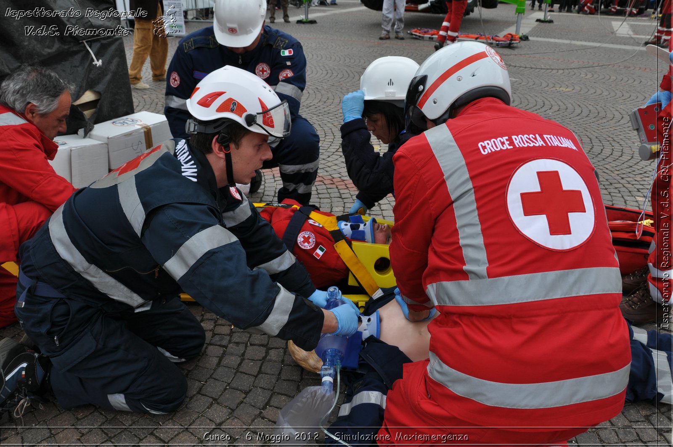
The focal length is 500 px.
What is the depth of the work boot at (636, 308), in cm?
314.3
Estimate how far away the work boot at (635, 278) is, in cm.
335.5
